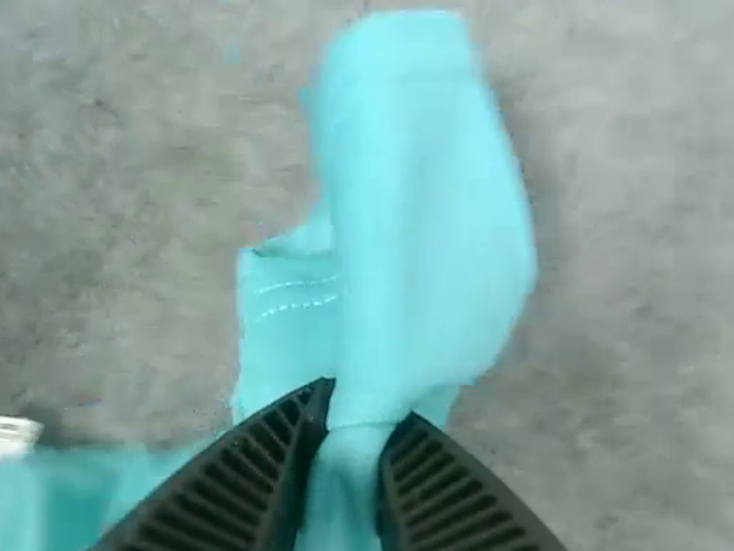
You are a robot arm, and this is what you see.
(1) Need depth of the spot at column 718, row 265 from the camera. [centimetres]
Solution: 24.0
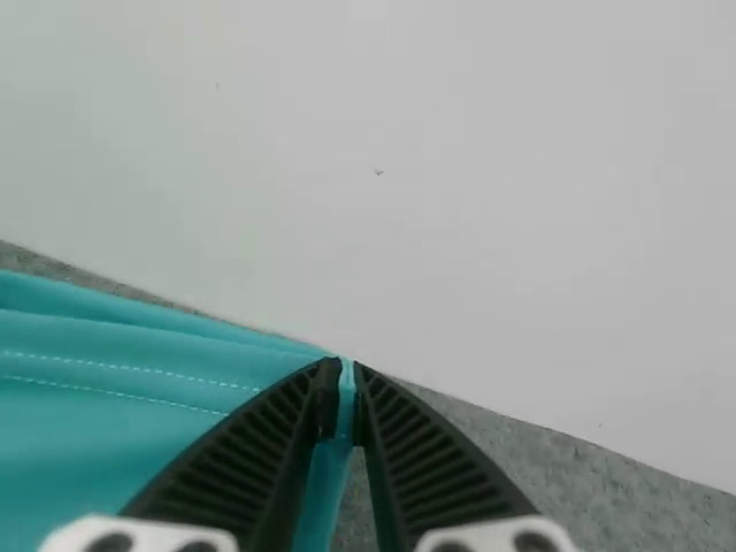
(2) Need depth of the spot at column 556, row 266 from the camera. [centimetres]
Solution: 28.6
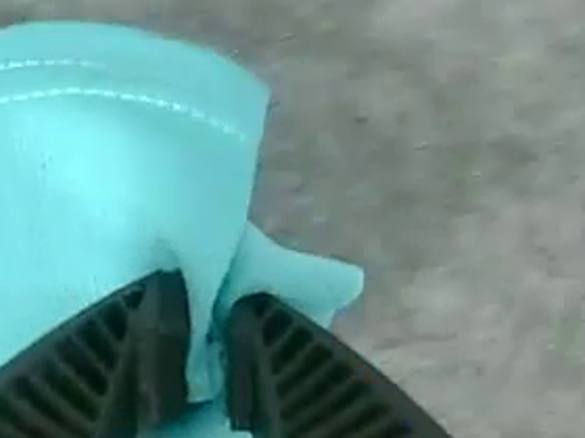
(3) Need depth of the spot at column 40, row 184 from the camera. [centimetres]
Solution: 14.5
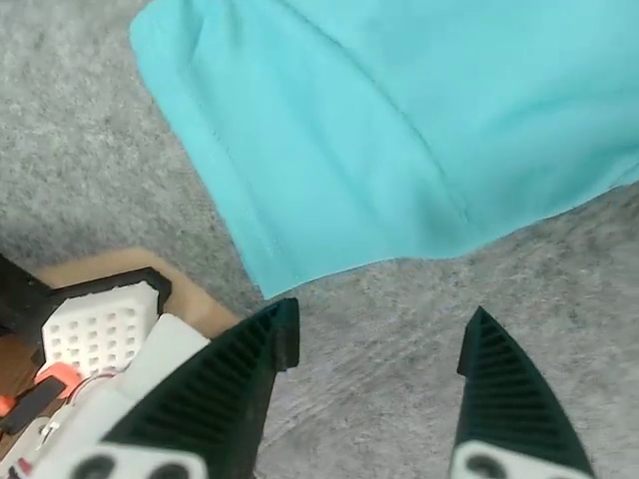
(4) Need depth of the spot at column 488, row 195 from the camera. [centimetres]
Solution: 18.6
